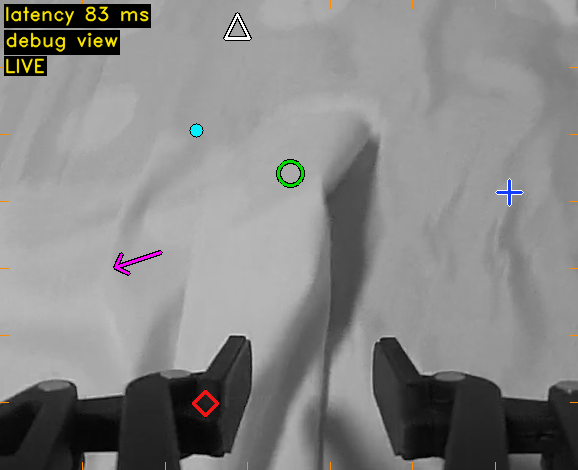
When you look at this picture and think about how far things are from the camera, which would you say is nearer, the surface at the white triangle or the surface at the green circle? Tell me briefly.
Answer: The surface at the green circle.
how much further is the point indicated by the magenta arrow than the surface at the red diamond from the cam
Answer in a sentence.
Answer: The point indicated by the magenta arrow is farther by 19.3cm.
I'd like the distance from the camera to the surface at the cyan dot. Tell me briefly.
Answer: 33.2cm.
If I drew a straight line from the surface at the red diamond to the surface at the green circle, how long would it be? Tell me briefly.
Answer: Roughly 18.2cm.
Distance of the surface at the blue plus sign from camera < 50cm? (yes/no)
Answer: yes
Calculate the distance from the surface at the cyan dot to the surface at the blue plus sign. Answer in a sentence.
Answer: It comes to 19.0cm.
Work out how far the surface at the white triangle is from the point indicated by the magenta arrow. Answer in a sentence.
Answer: My estimate is 20.8cm.
